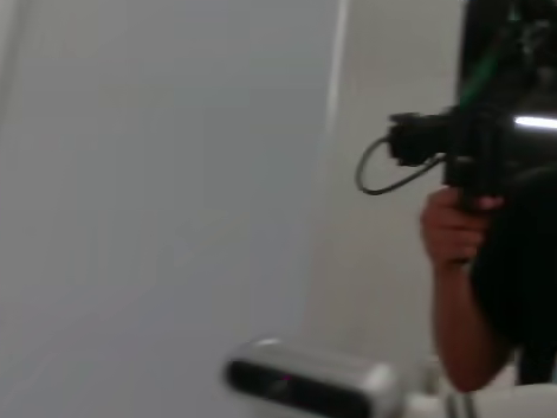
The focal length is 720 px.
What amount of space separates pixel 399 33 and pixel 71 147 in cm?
148.3

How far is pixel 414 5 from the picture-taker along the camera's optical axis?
212.6 centimetres

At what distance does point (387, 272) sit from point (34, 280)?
943 mm

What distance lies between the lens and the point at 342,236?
159.8cm

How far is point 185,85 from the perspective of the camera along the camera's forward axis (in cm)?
81.5

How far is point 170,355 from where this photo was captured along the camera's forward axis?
749 millimetres

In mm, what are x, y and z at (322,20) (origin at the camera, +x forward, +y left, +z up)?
(829, -50, 217)

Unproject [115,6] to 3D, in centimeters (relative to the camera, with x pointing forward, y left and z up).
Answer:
(84.2, 19.3, 23.9)

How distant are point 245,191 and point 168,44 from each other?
0.200 m

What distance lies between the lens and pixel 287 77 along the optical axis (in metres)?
0.811

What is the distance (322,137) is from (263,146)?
6.6cm

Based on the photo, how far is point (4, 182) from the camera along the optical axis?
0.799 meters

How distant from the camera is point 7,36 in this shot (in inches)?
32.69

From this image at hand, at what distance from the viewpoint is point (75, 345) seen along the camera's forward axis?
757 millimetres

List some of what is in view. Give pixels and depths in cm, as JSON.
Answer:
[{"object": "person", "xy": [533, 263], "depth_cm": 88.3}]
